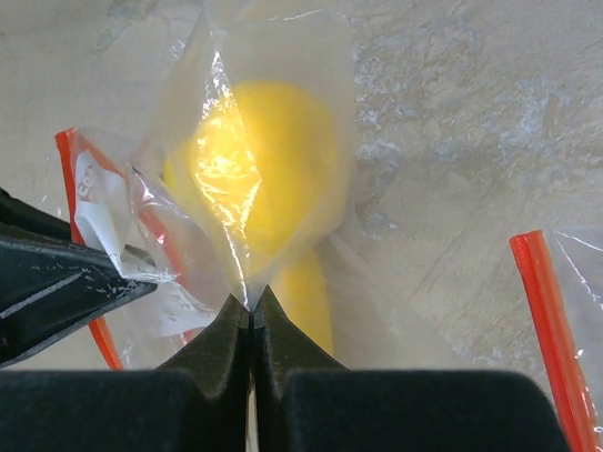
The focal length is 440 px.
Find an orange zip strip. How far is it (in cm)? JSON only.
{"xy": [574, 405], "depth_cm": 16.4}
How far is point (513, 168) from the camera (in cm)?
23.4
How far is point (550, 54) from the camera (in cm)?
22.1
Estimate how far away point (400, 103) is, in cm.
25.5
